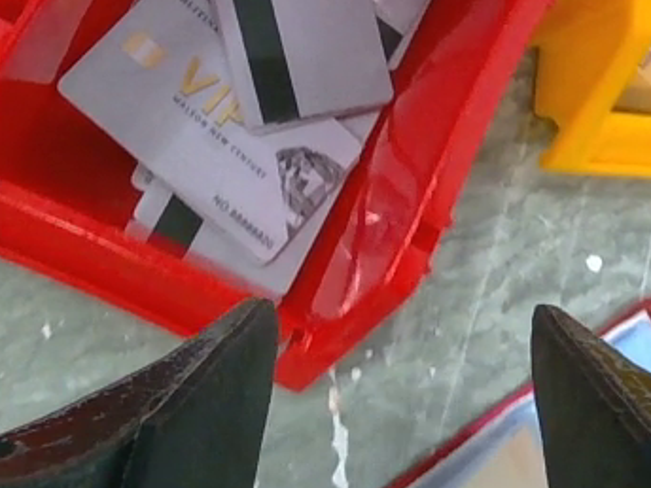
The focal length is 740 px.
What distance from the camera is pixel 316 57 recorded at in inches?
9.95

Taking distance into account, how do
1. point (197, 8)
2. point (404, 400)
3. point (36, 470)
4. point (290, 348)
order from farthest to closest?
point (404, 400) → point (197, 8) → point (290, 348) → point (36, 470)

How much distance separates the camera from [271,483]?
26.9cm

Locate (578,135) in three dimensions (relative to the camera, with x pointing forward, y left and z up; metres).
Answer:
(0.248, -0.087, 0.038)

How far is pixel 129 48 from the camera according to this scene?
0.238 meters

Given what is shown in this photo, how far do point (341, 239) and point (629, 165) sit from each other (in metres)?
0.112

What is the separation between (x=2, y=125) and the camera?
20.0 cm

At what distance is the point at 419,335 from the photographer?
0.925 ft

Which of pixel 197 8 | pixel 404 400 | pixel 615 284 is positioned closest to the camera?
pixel 197 8

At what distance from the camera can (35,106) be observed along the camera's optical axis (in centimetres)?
22.2

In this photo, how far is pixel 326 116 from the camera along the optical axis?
25.7 centimetres

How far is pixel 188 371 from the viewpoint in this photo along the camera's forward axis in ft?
0.346

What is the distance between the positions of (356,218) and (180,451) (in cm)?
15.5

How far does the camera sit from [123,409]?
0.093 meters

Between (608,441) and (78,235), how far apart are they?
157mm

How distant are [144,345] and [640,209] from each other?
8.19 inches

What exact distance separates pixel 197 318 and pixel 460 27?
121mm

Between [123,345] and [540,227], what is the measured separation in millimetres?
163

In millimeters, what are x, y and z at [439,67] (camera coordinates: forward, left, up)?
(229, -36, 55)

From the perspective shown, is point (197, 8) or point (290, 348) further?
point (197, 8)

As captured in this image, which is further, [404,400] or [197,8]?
[404,400]

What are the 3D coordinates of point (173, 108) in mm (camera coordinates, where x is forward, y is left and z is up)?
(242, 48, 43)

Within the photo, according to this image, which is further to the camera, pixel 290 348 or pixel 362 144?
pixel 362 144
